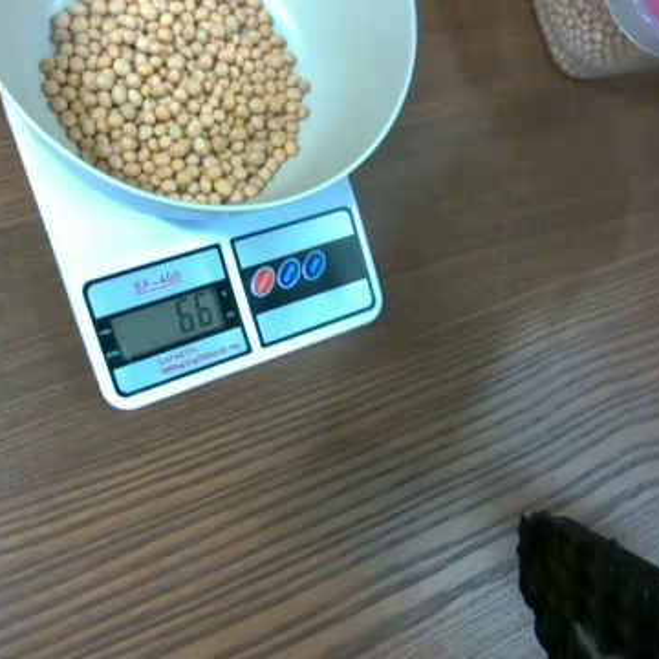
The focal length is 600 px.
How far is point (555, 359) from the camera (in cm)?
36.2
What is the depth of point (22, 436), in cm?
27.4
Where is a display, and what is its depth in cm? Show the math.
Location: (174, 321)
Opposite edges: (117, 340), (220, 306)
Size in the image = sqrt((220 - 117)^2 + (340 - 306)^2) = 108 px
Real size ≈ 5.1 cm
Depth = focal length * real size / size in the image = 600 * 5.1 / 108 = 28.3 cm
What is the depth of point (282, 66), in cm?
28.4
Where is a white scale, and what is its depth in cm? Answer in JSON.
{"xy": [204, 295], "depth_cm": 28.6}
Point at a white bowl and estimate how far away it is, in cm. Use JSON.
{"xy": [350, 35], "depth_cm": 26.8}
